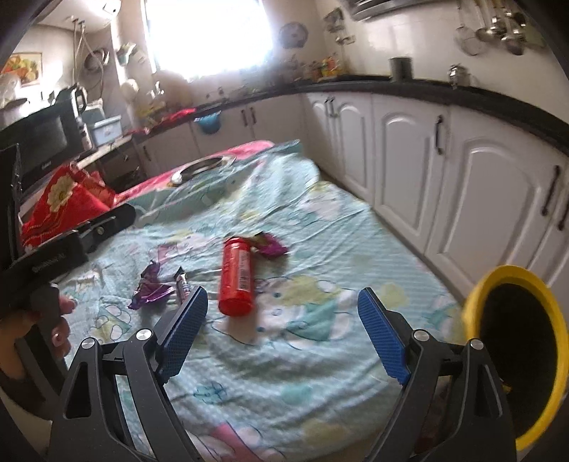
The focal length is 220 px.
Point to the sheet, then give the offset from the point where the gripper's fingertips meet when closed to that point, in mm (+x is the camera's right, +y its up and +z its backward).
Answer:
(320, 248), offset (44, 19, -127)

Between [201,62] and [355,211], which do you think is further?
[201,62]

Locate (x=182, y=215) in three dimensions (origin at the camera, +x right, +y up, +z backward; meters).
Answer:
(-0.187, 0.035, -0.380)

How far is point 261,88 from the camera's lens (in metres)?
1.679

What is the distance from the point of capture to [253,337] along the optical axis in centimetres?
17.7

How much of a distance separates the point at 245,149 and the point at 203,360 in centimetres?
63.8

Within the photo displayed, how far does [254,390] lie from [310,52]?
2.349 m

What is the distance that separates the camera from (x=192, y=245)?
30.4cm

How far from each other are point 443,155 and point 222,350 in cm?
73.3

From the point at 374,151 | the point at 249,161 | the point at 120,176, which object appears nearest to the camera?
the point at 249,161

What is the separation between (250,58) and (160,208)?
6.355 ft

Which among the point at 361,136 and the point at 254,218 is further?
the point at 361,136

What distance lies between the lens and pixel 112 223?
13.2 centimetres

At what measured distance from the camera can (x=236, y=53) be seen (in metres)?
1.470

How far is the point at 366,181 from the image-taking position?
1.047m

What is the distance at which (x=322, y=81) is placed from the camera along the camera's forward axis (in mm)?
1121

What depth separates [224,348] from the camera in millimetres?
171

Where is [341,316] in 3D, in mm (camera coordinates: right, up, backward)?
(52, -74, -180)
